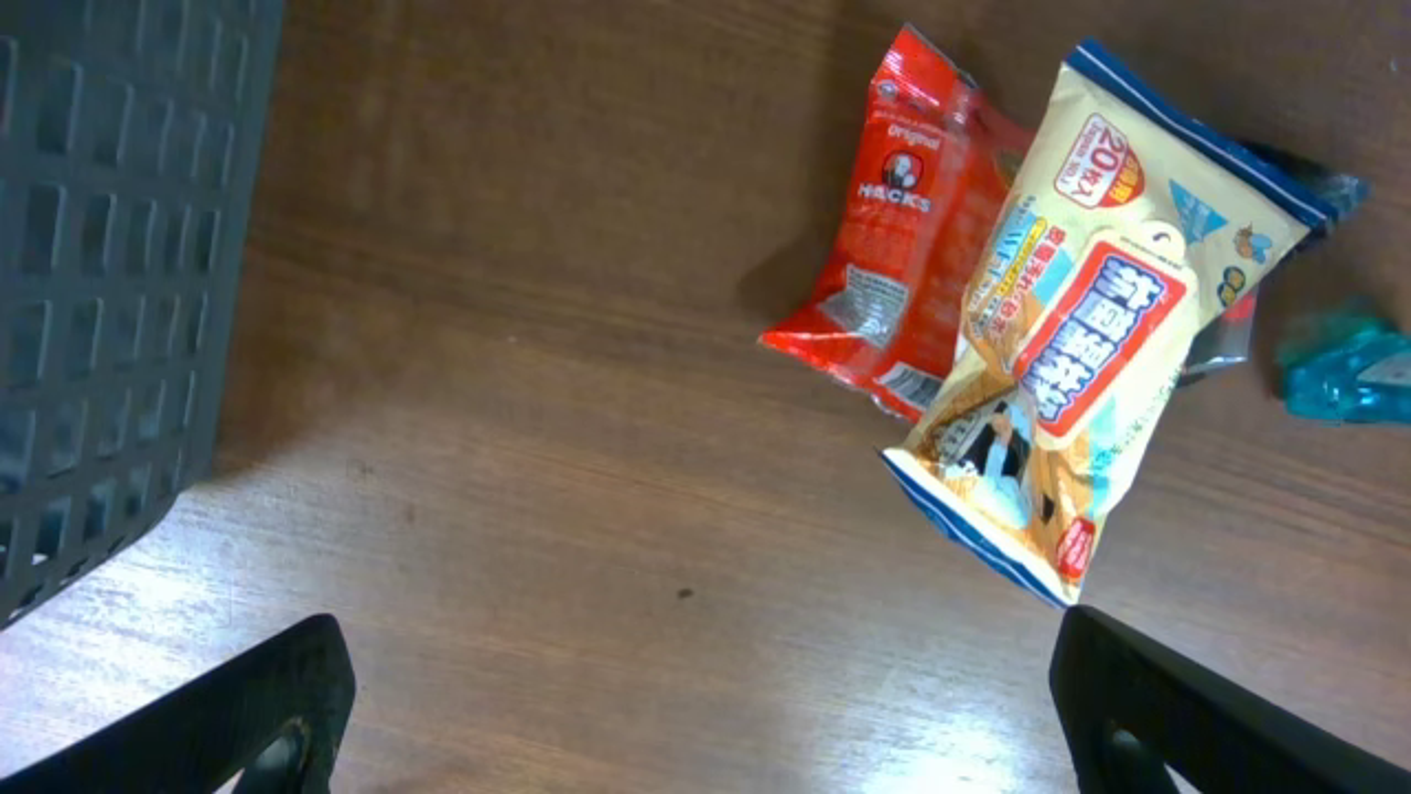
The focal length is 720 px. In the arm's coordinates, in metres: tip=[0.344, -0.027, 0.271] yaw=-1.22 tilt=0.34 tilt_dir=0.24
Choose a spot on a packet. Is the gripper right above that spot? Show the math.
Packet: at (1154, 219)
Where the gripper would land: (685, 398)
Gap right in the picture ≈ 0.198 m
Gap up in the picture ≈ 0.086 m
Picture right, in the arm's axes = (cos(yaw), sin(yaw)) = (cos(-1.22), sin(-1.22)) = (0.344, -0.939)
Picture up, in the arm's axes = (-sin(yaw), cos(yaw)) = (0.939, 0.344)
Move = gap right · picture right + gap up · picture up = 0.198 · (0.344, -0.939) + 0.086 · (0.939, 0.344) = (0.149, -0.156) m
Goal = tip + move = (0.344, -0.027) + (0.149, -0.156) = (0.493, -0.183) m
Length of the move = √(0.149² + (-0.156)²) = 0.216 m
Lined up (within 0.02 m)? 0.216 ≥ 0.02, so no
